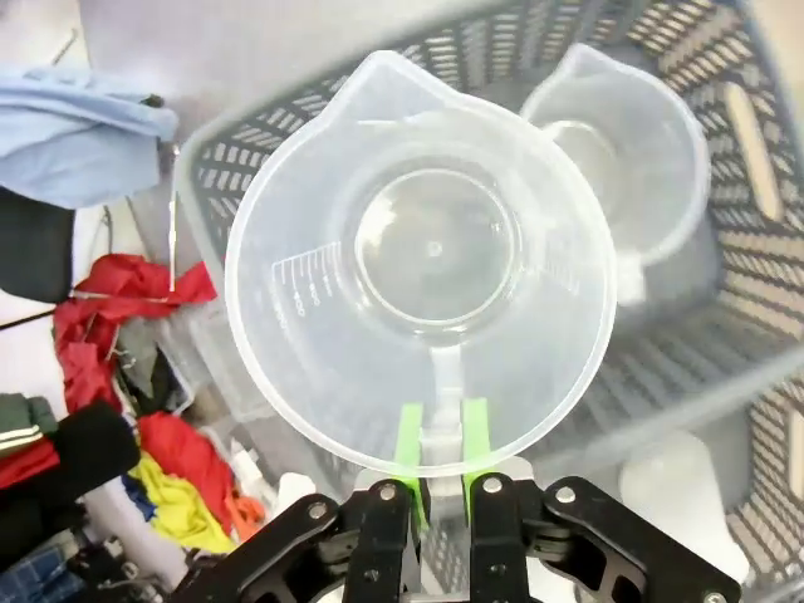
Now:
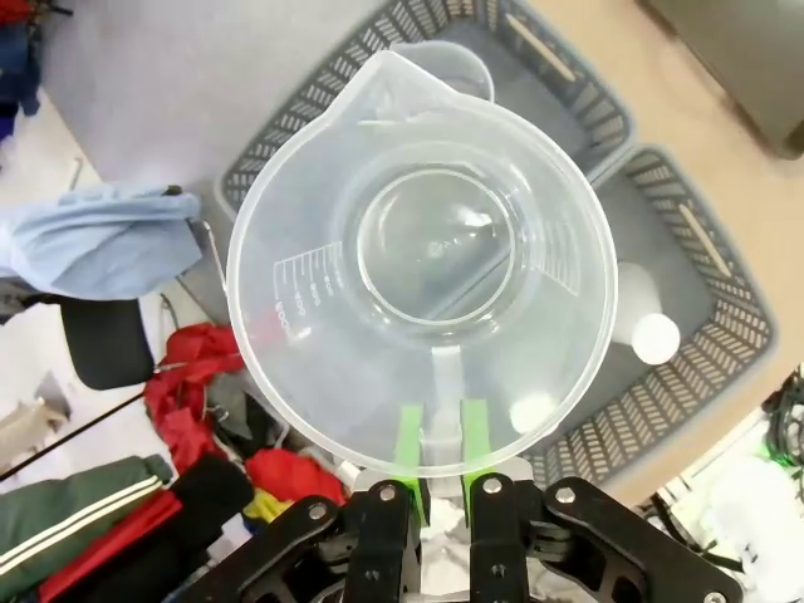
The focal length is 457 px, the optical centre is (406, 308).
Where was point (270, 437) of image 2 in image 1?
[171, 402]
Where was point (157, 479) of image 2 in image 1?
[38, 430]
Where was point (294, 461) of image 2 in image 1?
[189, 435]
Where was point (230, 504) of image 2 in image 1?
[111, 465]
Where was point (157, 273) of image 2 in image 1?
[106, 187]
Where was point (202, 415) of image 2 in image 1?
[107, 355]
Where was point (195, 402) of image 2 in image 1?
[103, 340]
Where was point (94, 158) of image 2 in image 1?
[90, 36]
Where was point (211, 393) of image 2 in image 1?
[123, 336]
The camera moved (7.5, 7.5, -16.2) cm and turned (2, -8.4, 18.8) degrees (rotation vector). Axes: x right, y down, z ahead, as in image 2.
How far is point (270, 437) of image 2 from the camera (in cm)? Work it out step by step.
Match in image 1: (171, 402)
Lens distortion: too large to triangulate
Depth ≈ 151.1 cm
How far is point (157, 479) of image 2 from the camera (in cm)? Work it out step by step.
Match in image 1: (38, 430)
Lens distortion: too large to triangulate
Depth ≈ 94.4 cm
